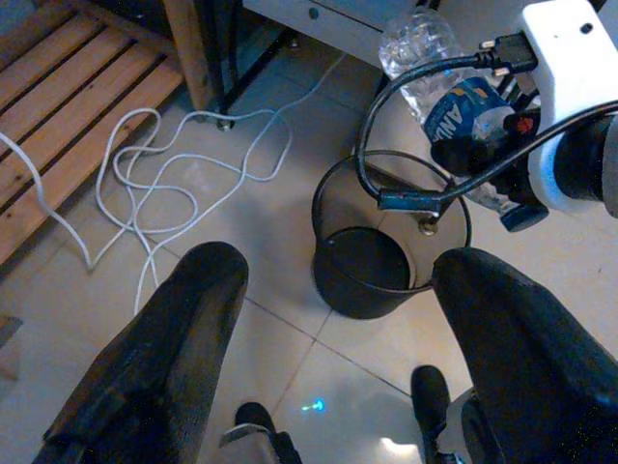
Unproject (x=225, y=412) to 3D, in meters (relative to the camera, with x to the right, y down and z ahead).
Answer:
(-0.156, 0.329, 0.705)

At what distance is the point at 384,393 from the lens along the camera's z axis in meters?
0.72

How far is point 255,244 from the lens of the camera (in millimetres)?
834

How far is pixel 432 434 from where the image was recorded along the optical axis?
2.180 ft

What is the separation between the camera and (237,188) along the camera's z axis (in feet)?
2.88

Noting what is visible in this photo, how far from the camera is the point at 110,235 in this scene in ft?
2.70

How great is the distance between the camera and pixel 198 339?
7.0 cm

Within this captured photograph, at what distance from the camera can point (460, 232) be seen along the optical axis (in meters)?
0.63

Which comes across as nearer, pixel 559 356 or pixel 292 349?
pixel 559 356

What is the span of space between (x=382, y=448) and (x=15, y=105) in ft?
3.21

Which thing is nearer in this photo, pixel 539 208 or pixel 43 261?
pixel 539 208

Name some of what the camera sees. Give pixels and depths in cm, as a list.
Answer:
- black bin (386, 238): 83.5 cm

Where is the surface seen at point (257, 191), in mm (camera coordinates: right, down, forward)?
(-121, -86, 879)

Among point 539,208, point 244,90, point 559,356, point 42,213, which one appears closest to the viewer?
point 559,356

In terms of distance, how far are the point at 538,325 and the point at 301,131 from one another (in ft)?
2.99

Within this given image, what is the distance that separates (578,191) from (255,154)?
2.553 feet

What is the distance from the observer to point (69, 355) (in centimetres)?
73.5

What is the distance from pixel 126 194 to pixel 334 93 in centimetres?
55.1
